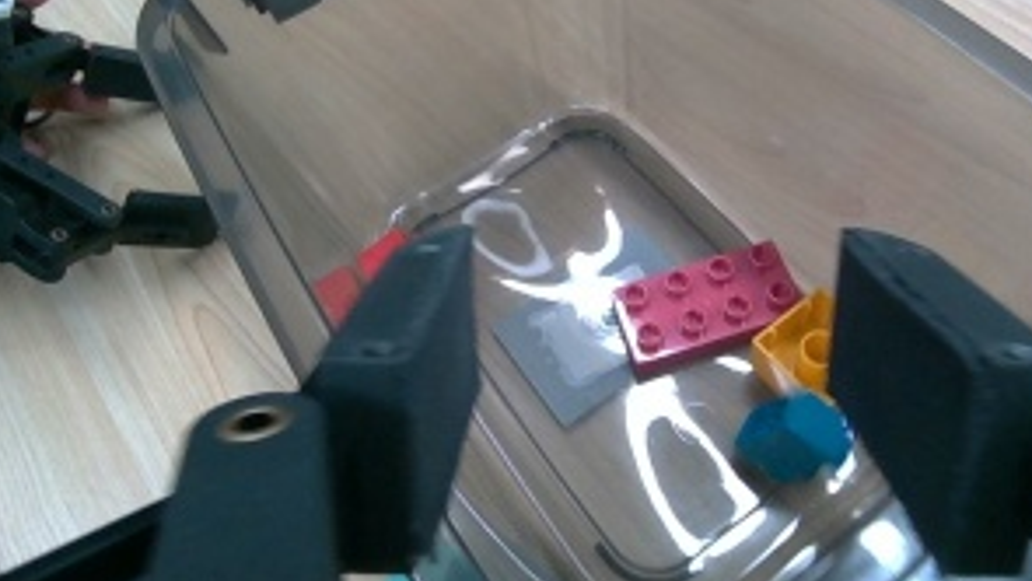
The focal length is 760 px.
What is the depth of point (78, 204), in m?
0.272
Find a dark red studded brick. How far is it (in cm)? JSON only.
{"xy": [708, 306], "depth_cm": 26.8}
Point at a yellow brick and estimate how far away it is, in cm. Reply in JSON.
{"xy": [799, 341], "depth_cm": 25.2}
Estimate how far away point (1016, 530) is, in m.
0.077
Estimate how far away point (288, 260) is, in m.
0.160
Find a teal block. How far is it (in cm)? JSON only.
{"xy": [792, 435], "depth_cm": 22.8}
